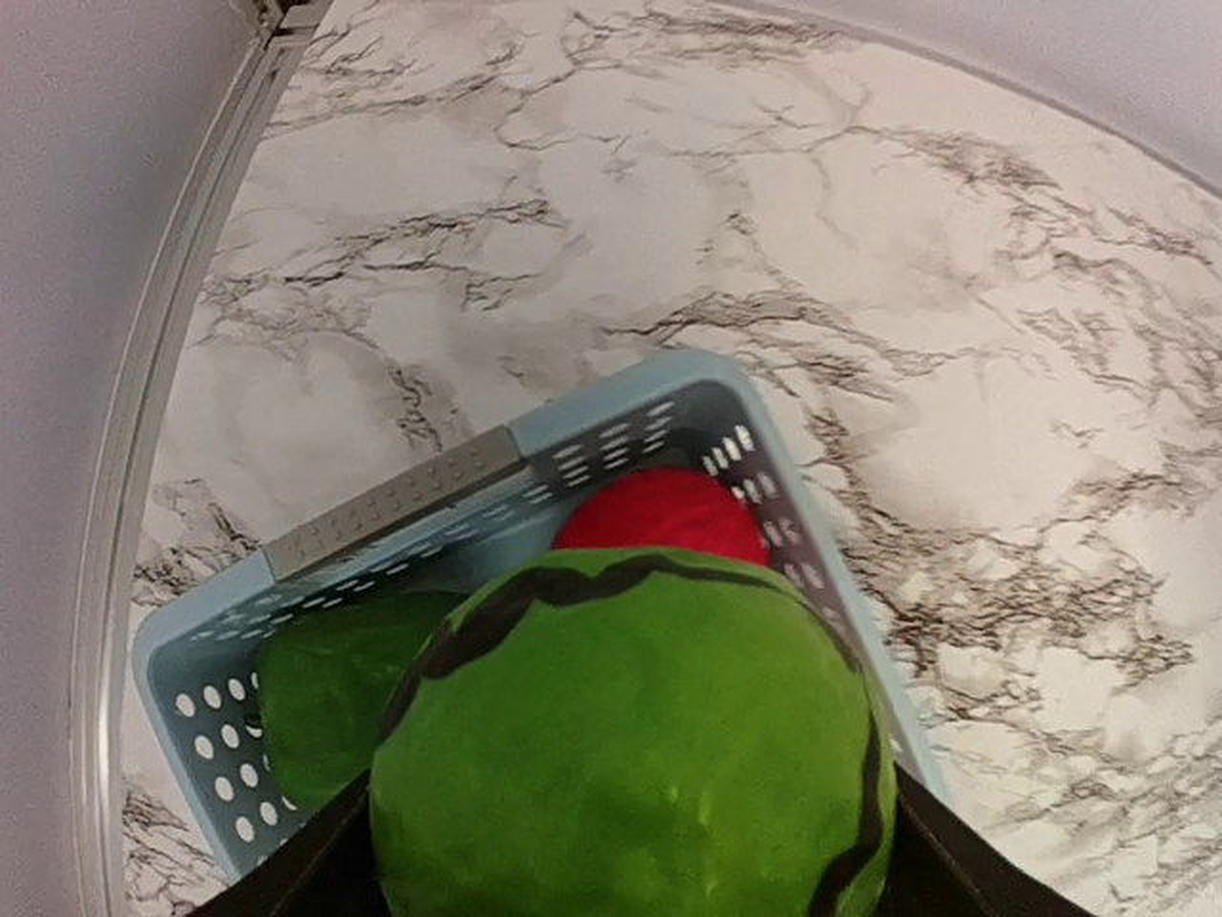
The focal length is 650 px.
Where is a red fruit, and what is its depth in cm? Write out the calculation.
Position in the image: (663, 507)
Opposite edges: (582, 506), (753, 519)
Size in the image = √((753 − 582)² + (519 − 506)²) = 171 px
Physical size ≈ 5.1 cm
Distance from the camera = focal length × physical size ÷ size in the image = 650 × 5.1 ÷ 171 = 19.4 cm
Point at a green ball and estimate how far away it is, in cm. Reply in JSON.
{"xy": [634, 734], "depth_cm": 6.2}
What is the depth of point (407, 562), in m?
0.213
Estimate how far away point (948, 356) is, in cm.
26.7
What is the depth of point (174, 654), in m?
0.164
